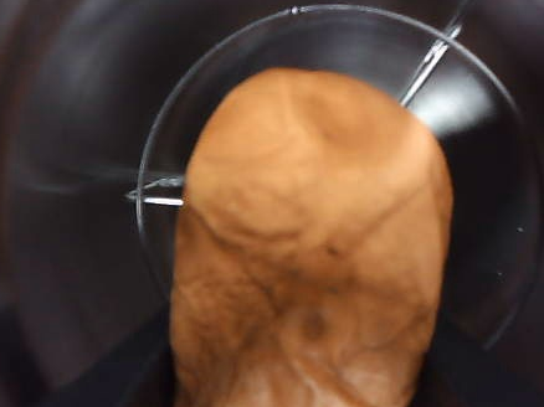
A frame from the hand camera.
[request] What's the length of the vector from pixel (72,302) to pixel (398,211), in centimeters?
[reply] 8.5cm.
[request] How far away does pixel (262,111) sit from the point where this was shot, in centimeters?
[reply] 10.2cm.
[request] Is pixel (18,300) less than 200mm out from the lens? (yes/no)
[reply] Yes.
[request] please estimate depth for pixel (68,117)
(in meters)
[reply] 0.142m.
